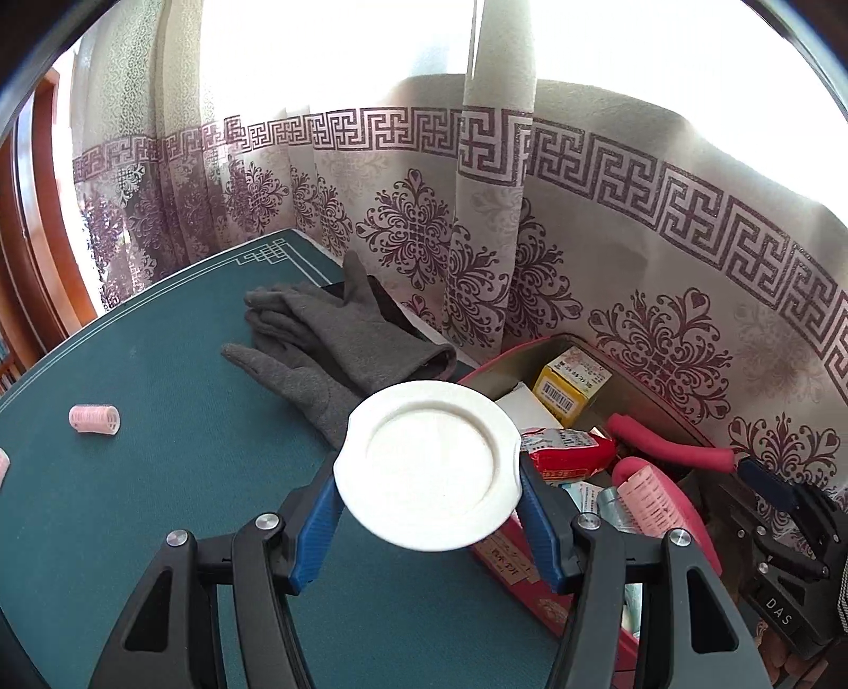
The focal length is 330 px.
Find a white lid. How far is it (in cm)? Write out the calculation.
Position in the image: (425, 472)
Endpoints: (334, 466), (518, 464)
Apparent size = √((518 - 334)² + (466 - 464)²) = 184 px
Real size ≈ 6.1 cm
Distance = focal length × real size / apparent size = 330 × 6.1 / 184 = 10.9 cm
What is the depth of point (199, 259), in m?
0.43
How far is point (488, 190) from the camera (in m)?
0.17
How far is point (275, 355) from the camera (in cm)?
26.6
